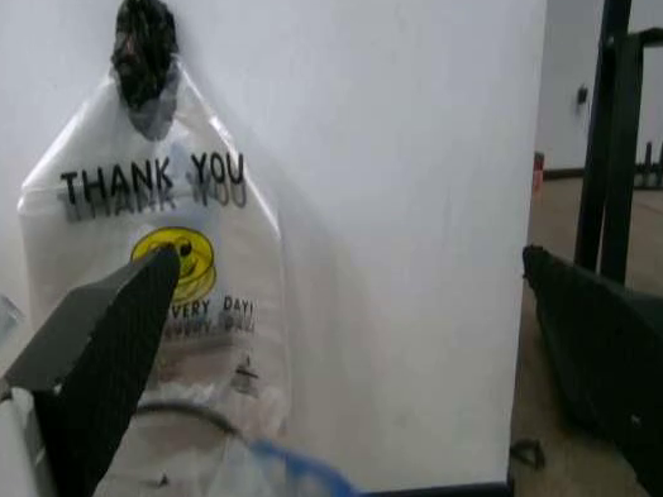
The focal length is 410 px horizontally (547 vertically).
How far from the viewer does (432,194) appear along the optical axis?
57.1cm

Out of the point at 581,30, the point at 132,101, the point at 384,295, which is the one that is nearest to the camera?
the point at 132,101

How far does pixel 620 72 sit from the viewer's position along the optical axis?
0.87 meters

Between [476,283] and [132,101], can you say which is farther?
[476,283]

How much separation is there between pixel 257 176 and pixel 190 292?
15.2cm

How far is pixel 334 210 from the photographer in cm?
56.5

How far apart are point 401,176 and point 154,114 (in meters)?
0.33

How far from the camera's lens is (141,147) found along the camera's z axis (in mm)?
504

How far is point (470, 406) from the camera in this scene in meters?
0.65

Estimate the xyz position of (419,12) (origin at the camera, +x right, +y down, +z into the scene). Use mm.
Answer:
(109, -222, 519)

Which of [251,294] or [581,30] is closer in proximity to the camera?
[251,294]

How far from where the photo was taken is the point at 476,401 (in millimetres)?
649

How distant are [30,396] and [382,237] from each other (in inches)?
20.84

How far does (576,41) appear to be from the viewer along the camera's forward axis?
2.57m

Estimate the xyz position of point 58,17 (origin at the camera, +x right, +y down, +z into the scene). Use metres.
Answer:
(-0.339, -0.216, 0.486)

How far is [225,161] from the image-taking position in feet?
1.60

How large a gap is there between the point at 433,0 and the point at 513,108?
0.494ft

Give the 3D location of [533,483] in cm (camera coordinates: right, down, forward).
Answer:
(36.1, 31.6, 75.3)

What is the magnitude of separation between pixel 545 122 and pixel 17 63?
279.6 cm

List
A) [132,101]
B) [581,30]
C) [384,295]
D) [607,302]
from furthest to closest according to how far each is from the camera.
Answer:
[581,30] → [384,295] → [132,101] → [607,302]

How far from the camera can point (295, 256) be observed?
0.57 m

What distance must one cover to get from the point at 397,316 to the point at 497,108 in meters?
0.25

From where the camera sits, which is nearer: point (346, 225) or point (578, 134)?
point (346, 225)
